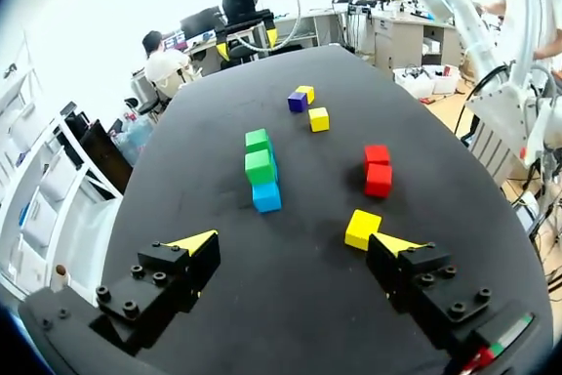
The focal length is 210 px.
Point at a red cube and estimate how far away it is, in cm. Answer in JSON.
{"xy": [379, 174], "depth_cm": 23.8}
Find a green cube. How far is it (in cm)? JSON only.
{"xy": [258, 162], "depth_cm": 24.4}
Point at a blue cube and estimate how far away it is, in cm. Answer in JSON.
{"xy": [266, 196], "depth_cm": 24.4}
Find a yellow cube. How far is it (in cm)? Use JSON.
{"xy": [364, 224], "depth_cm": 19.6}
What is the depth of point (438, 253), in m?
0.07
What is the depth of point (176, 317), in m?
0.16
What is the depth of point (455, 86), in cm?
168.0
